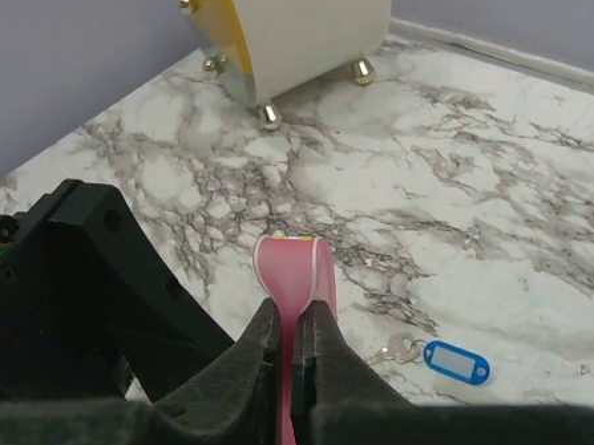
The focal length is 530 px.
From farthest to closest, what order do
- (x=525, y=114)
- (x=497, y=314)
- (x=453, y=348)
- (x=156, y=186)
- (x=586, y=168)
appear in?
(x=156, y=186) → (x=525, y=114) → (x=586, y=168) → (x=497, y=314) → (x=453, y=348)

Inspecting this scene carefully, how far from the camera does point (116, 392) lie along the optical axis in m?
0.192

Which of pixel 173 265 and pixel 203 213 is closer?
pixel 173 265

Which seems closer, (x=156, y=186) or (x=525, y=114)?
(x=525, y=114)

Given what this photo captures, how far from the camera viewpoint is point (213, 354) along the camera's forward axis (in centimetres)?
17.7

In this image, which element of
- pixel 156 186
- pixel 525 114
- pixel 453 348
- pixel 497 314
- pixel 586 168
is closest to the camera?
pixel 453 348

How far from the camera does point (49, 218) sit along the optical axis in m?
0.154

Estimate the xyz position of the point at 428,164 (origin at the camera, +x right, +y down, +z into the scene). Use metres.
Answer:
(0.131, -0.058, 0.518)

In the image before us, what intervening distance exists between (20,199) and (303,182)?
1.130 ft

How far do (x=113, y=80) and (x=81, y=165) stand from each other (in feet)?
0.555

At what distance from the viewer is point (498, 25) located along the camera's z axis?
0.621 meters

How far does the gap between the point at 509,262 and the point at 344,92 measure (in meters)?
0.304

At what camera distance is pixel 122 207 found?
0.167 m

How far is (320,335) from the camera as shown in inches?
4.36

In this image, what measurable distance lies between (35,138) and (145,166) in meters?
0.205

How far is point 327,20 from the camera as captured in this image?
52.0 cm

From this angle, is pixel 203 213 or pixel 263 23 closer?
pixel 263 23

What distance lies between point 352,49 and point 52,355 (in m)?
0.492

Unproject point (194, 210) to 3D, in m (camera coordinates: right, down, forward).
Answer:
(-0.105, -0.012, 0.548)

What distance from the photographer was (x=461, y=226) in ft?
1.502

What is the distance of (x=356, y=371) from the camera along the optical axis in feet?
0.297

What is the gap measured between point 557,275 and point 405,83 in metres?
0.306

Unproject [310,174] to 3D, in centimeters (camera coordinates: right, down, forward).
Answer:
(1.4, -4.9, 54.6)
